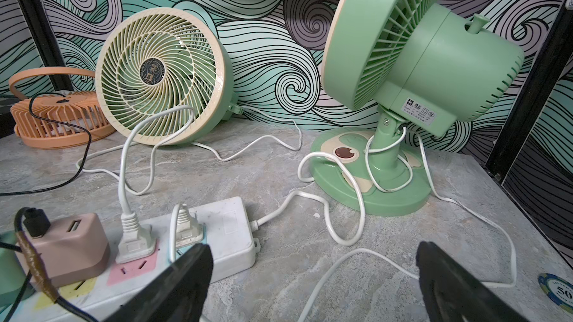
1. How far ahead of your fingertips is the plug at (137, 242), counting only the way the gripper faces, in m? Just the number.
0.076
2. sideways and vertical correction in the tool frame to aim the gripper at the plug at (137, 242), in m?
left: 0.167 / down: 0.095
